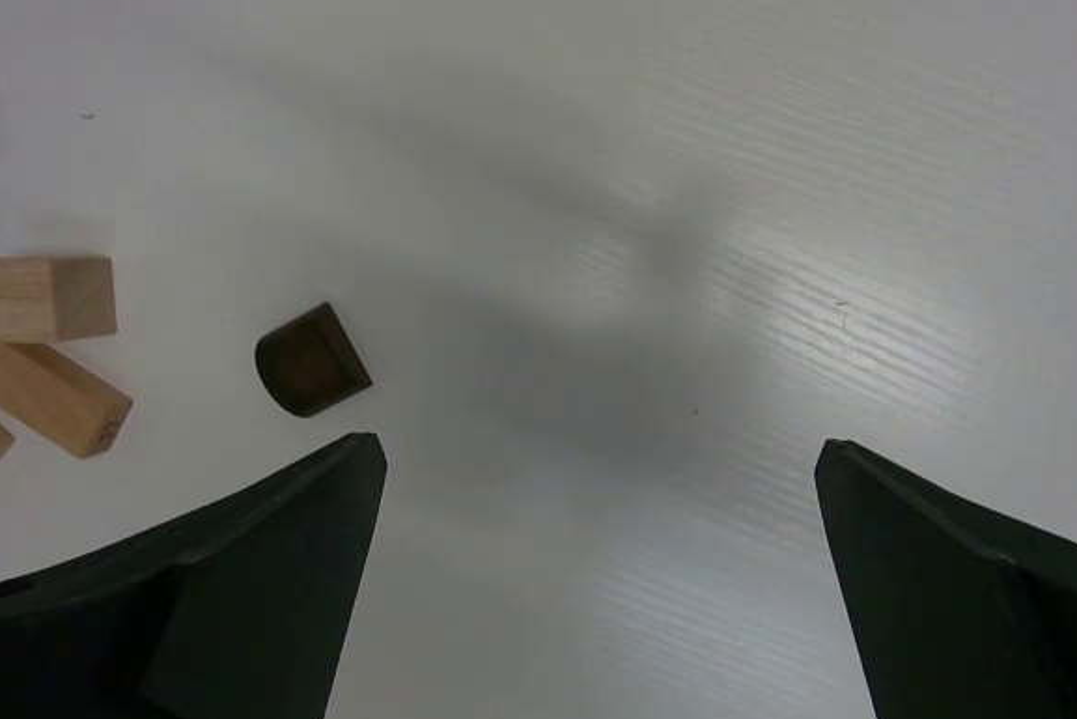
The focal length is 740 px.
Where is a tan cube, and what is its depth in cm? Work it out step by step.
Pixel: (53, 297)
Opposite edges: (55, 259), (57, 341)
Size in pixels = sqrt((57 - 55)^2 + (341 - 259)^2) = 82 px
True size ≈ 2.9 cm
Depth = focal length * true size / size in pixels = 740 * 2.9 / 82 = 26.2 cm
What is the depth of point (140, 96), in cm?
26.8
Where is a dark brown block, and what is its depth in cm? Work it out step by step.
Pixel: (308, 363)
Opposite edges: (266, 388), (350, 343)
Size in pixels = sqrt((350 - 266)^2 + (388 - 343)^2) = 95 px
True size ≈ 3.4 cm
Depth = focal length * true size / size in pixels = 740 * 3.4 / 95 = 26.5 cm
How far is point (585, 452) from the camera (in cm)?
27.2
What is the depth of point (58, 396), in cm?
27.1
